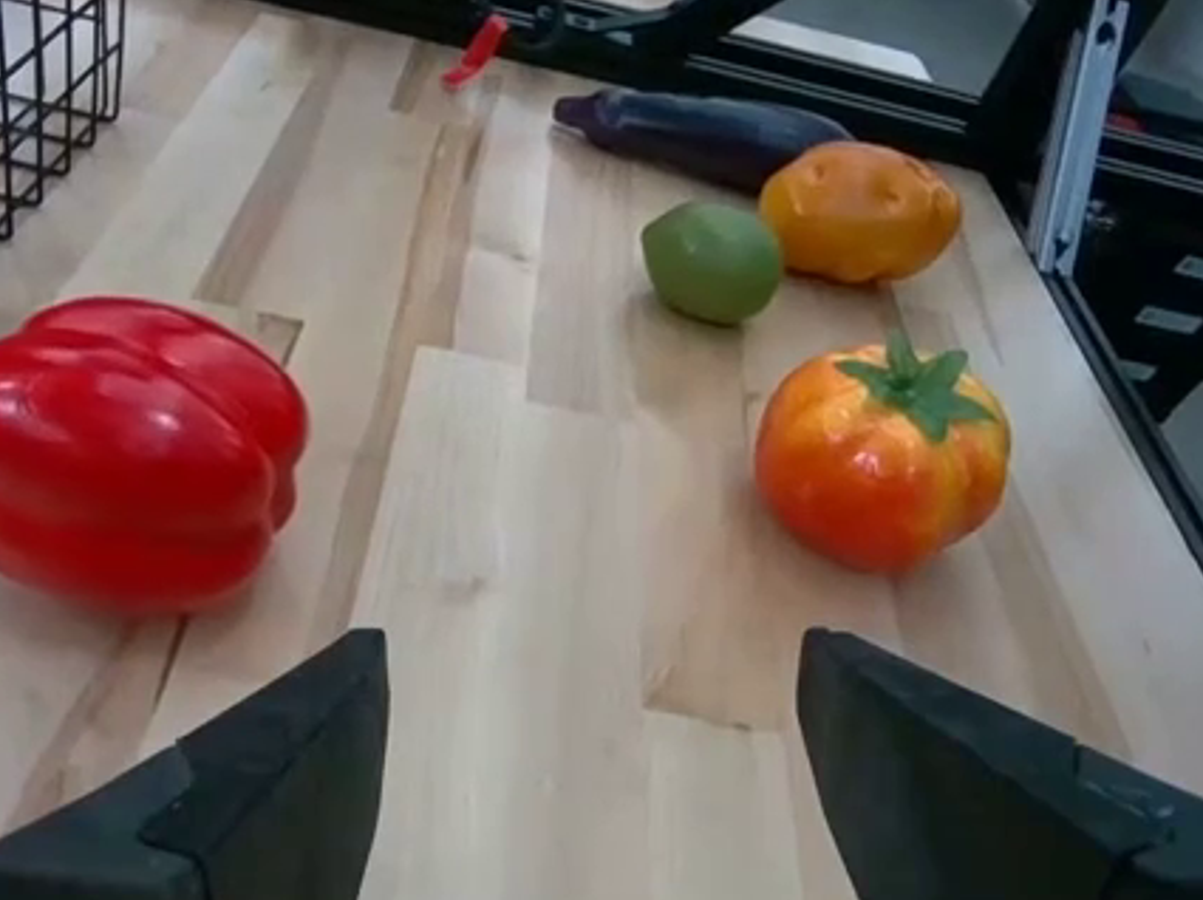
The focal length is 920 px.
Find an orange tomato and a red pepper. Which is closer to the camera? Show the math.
Orange tomato: at (881, 457), depth ≈ 28.3 cm
Red pepper: at (120, 414), depth ≈ 21.1 cm
Depths: 21.1 < 28.3
Answer: red pepper
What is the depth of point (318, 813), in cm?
8.0
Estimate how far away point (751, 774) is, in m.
0.26
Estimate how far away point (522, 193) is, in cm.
44.7
